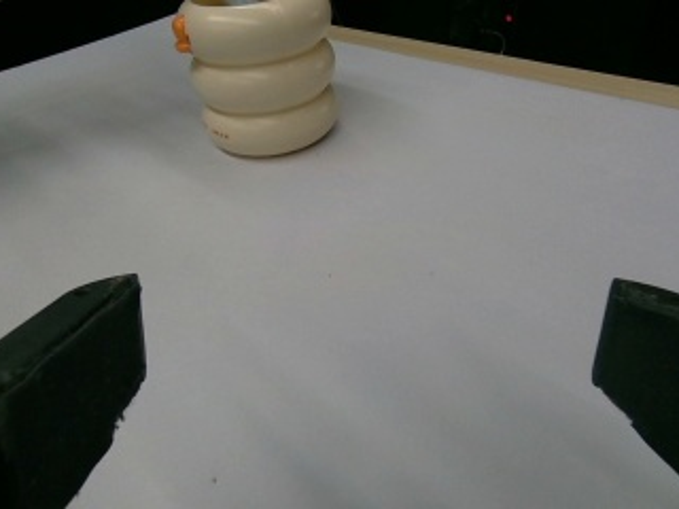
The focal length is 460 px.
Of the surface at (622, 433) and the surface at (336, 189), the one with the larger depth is the surface at (336, 189).
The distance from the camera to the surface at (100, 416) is 7 cm.
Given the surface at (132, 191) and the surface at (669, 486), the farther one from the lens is the surface at (132, 191).
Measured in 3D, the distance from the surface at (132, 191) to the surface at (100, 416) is 27 cm.
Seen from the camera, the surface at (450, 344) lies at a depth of 20 cm.
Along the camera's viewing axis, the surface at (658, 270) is 22 cm out.
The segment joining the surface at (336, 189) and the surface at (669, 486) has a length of 21 cm.
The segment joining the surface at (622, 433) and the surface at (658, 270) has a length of 9 cm.
